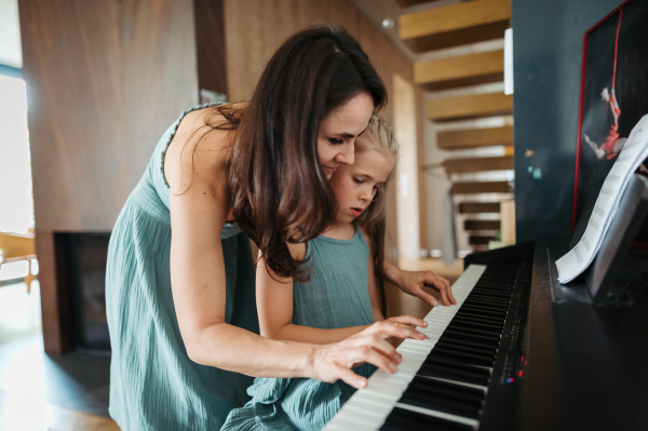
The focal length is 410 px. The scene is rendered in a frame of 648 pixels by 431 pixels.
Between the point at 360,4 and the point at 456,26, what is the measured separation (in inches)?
64.2

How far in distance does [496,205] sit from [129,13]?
13.0ft

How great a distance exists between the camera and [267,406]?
889 mm

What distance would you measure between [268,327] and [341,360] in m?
0.38

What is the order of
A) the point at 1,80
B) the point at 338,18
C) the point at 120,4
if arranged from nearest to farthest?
the point at 120,4, the point at 338,18, the point at 1,80

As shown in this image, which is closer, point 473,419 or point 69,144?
point 473,419

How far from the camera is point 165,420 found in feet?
3.32

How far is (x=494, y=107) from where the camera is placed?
3689 millimetres

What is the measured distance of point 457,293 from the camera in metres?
1.07

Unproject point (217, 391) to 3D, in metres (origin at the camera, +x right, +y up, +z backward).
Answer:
(-0.28, -0.46, -1.07)

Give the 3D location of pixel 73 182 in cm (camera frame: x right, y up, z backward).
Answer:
(-152, 20, -251)

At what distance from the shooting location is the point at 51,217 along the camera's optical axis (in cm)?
259

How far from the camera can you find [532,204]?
1.50 metres

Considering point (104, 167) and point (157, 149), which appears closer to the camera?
point (157, 149)

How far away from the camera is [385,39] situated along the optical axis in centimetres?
515

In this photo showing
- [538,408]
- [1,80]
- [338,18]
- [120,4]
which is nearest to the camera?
[538,408]

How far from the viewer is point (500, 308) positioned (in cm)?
87

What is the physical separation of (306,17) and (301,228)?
120 inches

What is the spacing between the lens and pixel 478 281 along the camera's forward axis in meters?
1.15

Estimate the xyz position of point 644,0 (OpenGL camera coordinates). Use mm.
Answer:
(792, 532, -1020)

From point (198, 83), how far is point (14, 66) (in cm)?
484

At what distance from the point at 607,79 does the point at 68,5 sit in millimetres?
2770

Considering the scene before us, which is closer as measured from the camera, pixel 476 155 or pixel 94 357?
pixel 94 357
